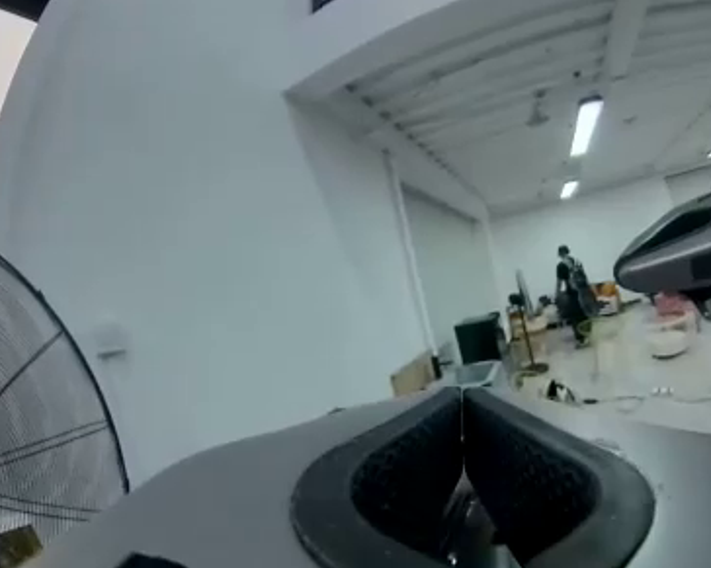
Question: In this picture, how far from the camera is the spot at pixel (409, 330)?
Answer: 2.19 m

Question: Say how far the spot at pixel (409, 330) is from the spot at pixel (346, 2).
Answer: 2.16 m

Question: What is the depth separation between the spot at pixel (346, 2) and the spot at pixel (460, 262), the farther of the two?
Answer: 2.51 m

